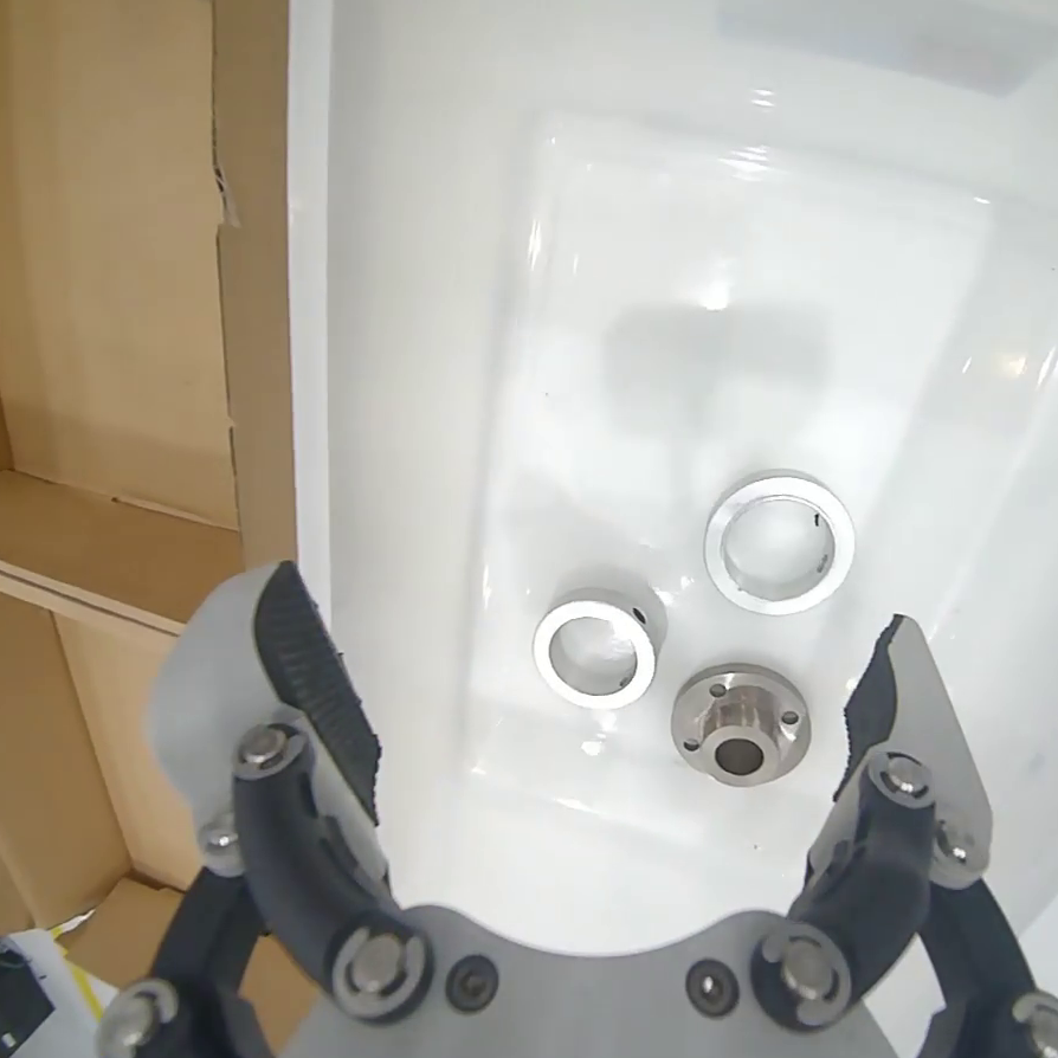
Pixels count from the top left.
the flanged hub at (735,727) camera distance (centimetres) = 21.0
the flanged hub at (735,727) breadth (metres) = 0.054
